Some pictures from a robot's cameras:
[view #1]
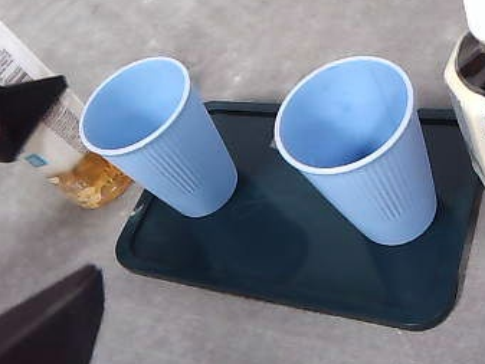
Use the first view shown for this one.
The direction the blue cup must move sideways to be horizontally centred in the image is left.
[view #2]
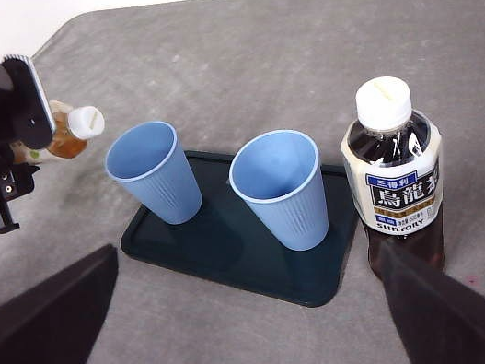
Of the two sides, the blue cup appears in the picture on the left.
